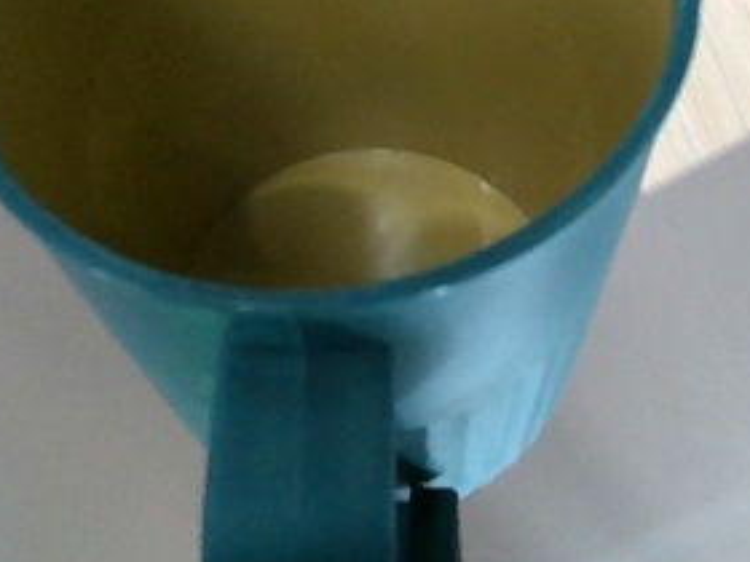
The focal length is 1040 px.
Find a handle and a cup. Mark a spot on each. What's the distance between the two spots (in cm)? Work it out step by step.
Handle: at (301, 504), depth ≈ 9.5 cm
Cup: at (317, 25), depth ≈ 15.6 cm
Offset in the image plane ≈ 5.4 cm
Depth offset = 15.6 - 9.5 = 6.1 cm
Total distance = sqrt(offset in the image plane^2 + depth offset^2) = sqrt(5.4^2 + 6.1^2) = 8.1 cm
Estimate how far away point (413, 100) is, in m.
0.171
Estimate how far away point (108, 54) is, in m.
0.138
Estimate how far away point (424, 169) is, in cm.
18.2
